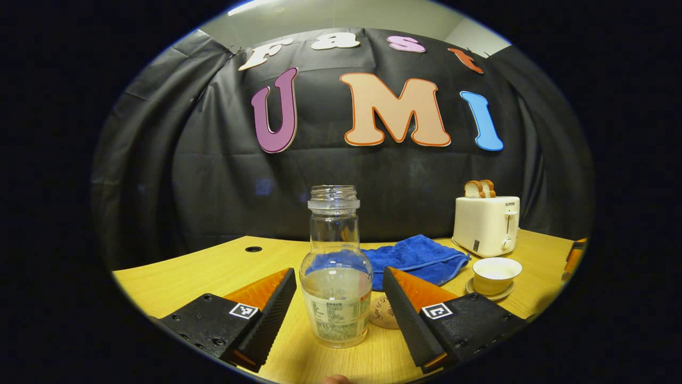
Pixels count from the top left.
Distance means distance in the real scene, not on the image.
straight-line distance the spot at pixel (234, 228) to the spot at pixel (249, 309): 25.6 in.
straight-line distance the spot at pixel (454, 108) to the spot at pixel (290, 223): 30.7 in.
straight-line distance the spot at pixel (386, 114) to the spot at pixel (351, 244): 19.7 in.
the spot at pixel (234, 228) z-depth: 23.1 in.
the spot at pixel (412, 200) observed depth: 19.5 in.
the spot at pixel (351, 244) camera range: 4.8 in.
